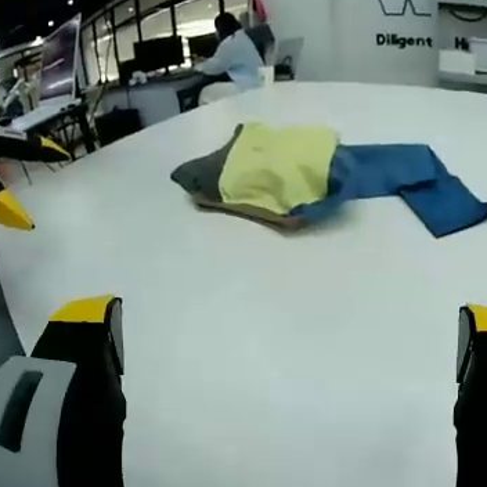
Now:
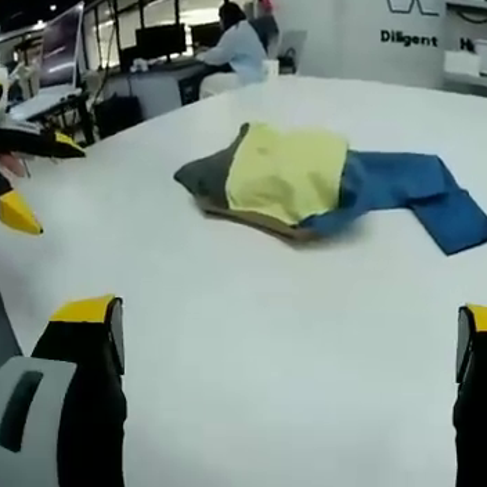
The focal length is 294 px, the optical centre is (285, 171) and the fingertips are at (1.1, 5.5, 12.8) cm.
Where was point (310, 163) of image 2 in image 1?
[300, 157]
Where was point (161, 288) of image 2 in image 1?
[155, 279]
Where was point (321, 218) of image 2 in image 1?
[310, 206]
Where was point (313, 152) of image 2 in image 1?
[303, 147]
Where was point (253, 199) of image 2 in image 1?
[245, 192]
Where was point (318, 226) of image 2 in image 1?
[307, 213]
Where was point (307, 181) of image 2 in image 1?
[298, 174]
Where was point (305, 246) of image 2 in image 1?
[294, 234]
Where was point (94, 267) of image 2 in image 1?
[93, 267]
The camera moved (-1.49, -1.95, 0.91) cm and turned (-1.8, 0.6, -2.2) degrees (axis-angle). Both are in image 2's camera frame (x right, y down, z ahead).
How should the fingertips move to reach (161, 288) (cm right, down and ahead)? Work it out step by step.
Match in image 1: (155, 279)
Lens distortion: too large to triangulate
Estimated depth ≈ 22.8 cm
Right of the camera ≈ -11.0 cm
Down from the camera ≈ 10.3 cm
From the fingertips = (right, down, depth) − fingertips = (-11.0, 10.3, 22.8) − (1.1, 5.5, 12.8) = (-12.1, 4.8, 10.0) cm
Between the fingers? no
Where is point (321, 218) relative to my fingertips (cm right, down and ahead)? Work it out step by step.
Match in image 1: (310, 206)
Lens distortion: small
Corrected for the turn = (310, 206) rotated by (1.8, -0.6, 2.2) degrees = (306, 198)
Disparity in y = 198 − 218 = -20 px
Pixels from centre = 198 − 171 = 27 px
Depth = (focal length × move down − pixels from centre × move ahead) ÷ disparity = (294 × (-1.95) − 27 × 0.91) ÷ (-20) = (-573.3 − 24.57) ÷ (-20) = -597.87 ÷ (-20) = 29.9 cm
Right of the camera = (x − centre x) × depth ÷ focal length = (321 − 285) × 29.9 ÷ 294 = 3.7 cm
Down from the camera = (y − centre y) × depth ÷ focal length = (218 − 171) × 29.9 ÷ 294 = 4.8 cm
From the fingertips = (right, down, depth) − fingertips = (3.7, 4.8, 29.9) − (1.1, 5.5, 12.8) = (2.6, -0.7, 17.1) cm
Between the fingers? no
